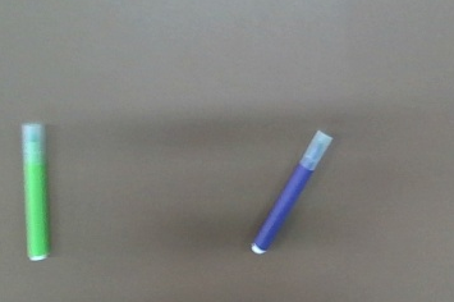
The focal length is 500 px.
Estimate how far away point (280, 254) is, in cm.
48.9
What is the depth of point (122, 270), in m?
0.49
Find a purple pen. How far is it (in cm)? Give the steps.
Location: (320, 142)
Edge pixels: (256, 253), (324, 134)
Size in the image = √((324 - 256)² + (253 - 134)²) = 137 px
Physical size ≈ 13.1 cm
Depth = focal length × physical size / size in the image = 500 × 13.1 / 137 = 47.8 cm
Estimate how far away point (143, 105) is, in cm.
44.0
